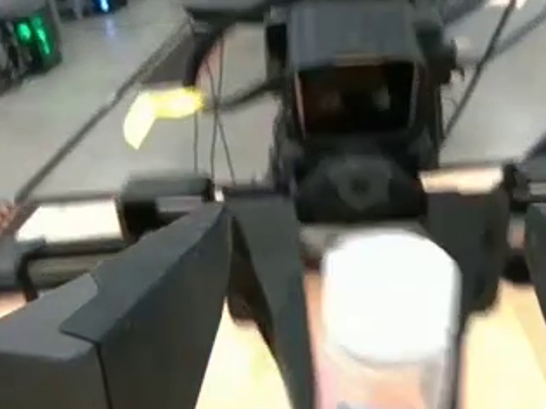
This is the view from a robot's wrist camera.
required jaw opening for the white cap at (x=390, y=271) - 33 mm.
depth at the white cap at (x=390, y=271) - 135 mm.
